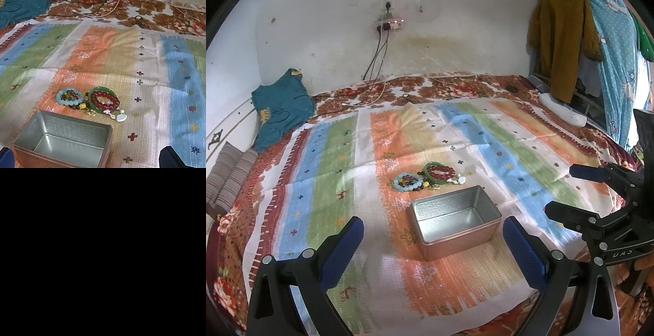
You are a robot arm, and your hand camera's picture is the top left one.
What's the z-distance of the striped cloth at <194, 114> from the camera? About 40 centimeters
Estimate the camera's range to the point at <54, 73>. About 50 centimeters
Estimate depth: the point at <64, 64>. About 56 centimeters
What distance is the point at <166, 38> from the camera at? About 72 centimeters
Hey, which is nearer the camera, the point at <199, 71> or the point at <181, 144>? The point at <181, 144>
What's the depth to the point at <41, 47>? About 64 centimeters
